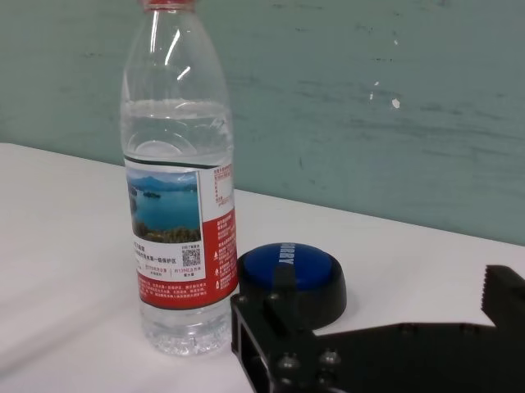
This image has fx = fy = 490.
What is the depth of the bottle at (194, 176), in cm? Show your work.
Real size ~ 5.9 cm
Endpoints: (127, 178), (232, 175)
Size in pixels = sqrt((232 - 127)**2 + (178 - 175)**2) = 105 px
Distance = focal length * real size / size in pixels = 490 * 5.9 / 105 = 27.5 cm
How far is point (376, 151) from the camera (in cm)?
52.6
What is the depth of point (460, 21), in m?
0.45
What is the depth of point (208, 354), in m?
0.31
